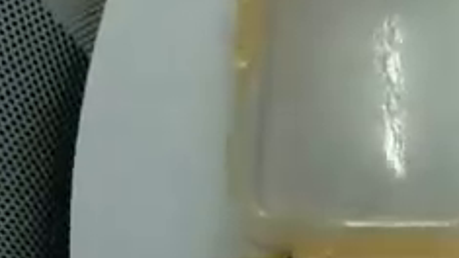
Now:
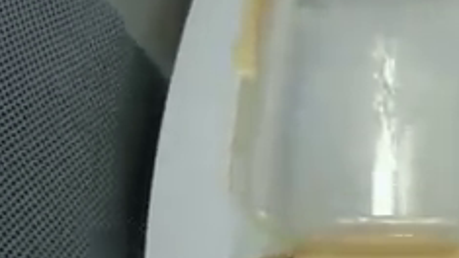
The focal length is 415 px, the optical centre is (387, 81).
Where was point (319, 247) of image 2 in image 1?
moved
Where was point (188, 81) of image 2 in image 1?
out of view
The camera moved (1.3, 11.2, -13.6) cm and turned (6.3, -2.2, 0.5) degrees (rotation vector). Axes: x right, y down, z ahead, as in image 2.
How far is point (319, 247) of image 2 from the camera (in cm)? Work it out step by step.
Same point in image 1: it moved, so can't triangulate
Depth ≈ 11.8 cm
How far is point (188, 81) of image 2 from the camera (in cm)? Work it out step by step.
Same point in image 1: out of view, so can't triangulate
Depth ≈ 24.1 cm
